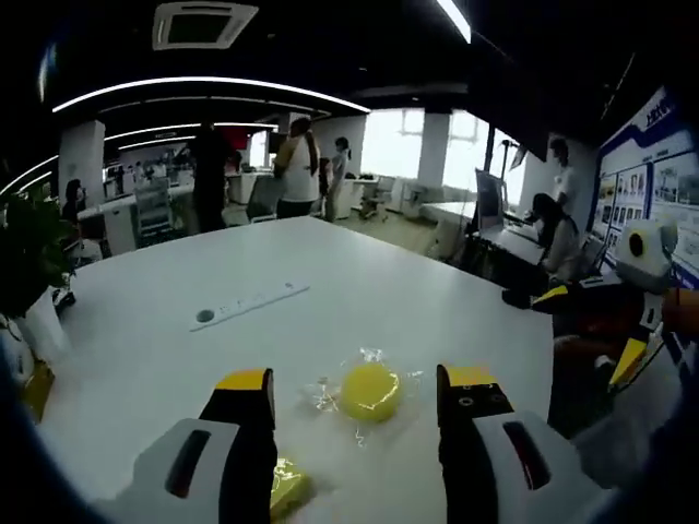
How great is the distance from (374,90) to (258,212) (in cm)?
375.3

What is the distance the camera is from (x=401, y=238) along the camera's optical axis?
3734 mm

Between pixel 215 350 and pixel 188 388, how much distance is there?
0.291 ft

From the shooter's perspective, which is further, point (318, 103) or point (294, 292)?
point (318, 103)

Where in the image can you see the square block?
[286,486]

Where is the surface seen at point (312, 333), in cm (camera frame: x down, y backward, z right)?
(12.8, -39.5, -7.3)

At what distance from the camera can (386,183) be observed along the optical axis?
15.319 ft

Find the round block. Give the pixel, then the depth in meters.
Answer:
(368, 391), 0.250 meters

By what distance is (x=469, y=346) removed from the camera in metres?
0.383

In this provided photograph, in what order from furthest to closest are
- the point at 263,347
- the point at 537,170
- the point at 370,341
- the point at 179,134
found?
the point at 179,134 → the point at 537,170 → the point at 370,341 → the point at 263,347

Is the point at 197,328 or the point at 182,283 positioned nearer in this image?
the point at 197,328

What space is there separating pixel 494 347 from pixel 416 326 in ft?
0.561

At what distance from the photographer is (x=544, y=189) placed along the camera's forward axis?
9.842ft

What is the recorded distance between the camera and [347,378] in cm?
27.0

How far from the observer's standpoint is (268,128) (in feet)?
18.543

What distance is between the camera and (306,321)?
1.389 feet

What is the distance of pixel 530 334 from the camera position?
16.02 inches

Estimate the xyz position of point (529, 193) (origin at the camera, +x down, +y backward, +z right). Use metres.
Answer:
(-1.267, -3.248, 3.258)

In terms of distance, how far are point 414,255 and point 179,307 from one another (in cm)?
73.1
